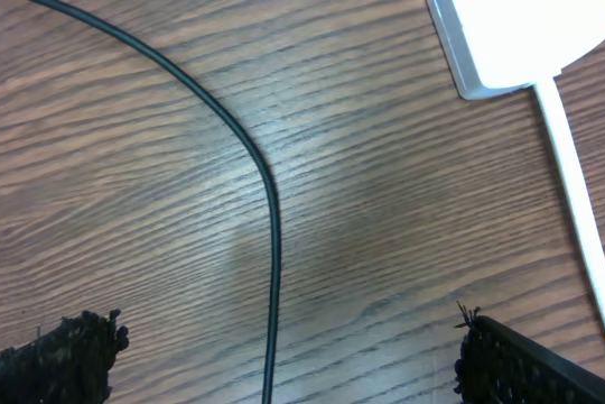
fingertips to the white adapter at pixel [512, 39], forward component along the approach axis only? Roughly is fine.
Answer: 9 cm
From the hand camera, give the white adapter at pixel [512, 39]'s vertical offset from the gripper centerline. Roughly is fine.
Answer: 7 cm up
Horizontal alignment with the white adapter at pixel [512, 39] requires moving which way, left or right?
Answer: right
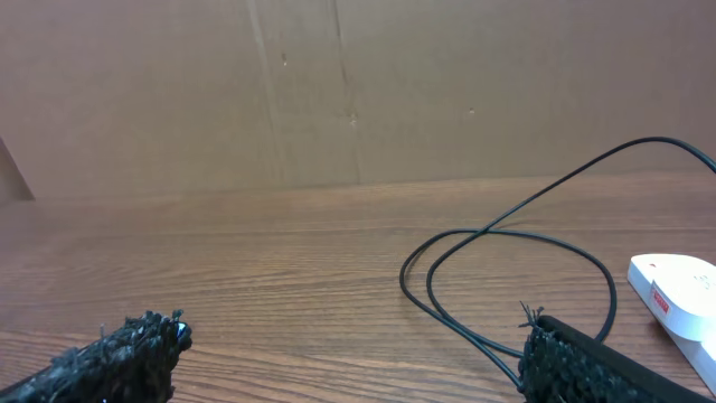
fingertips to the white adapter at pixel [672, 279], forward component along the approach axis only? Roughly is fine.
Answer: 15 cm
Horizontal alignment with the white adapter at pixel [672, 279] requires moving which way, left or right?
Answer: right
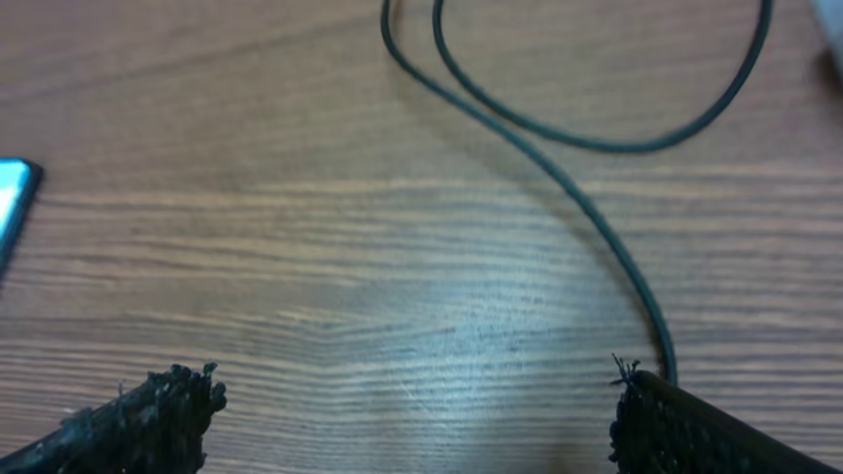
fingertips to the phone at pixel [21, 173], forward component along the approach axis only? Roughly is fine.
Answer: 17 cm
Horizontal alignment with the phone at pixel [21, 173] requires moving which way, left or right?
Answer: left
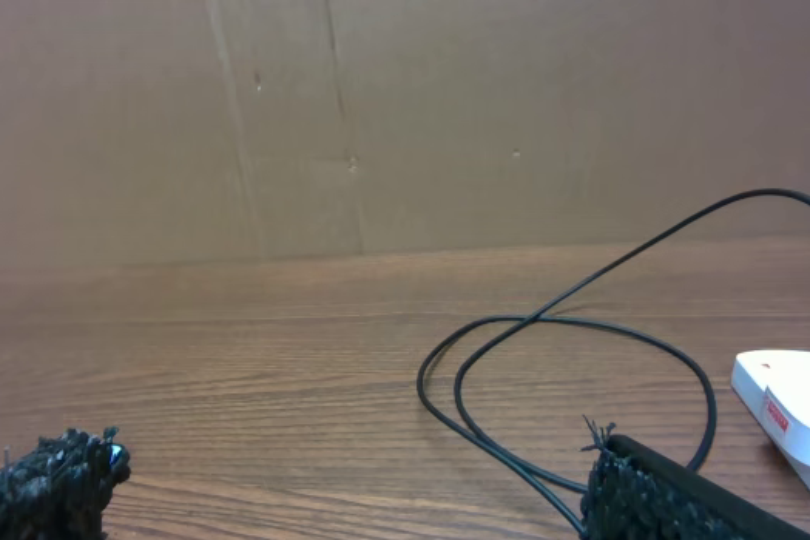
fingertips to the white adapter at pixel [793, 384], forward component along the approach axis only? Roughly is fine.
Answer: 15 cm
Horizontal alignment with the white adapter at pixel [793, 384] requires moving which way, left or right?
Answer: right
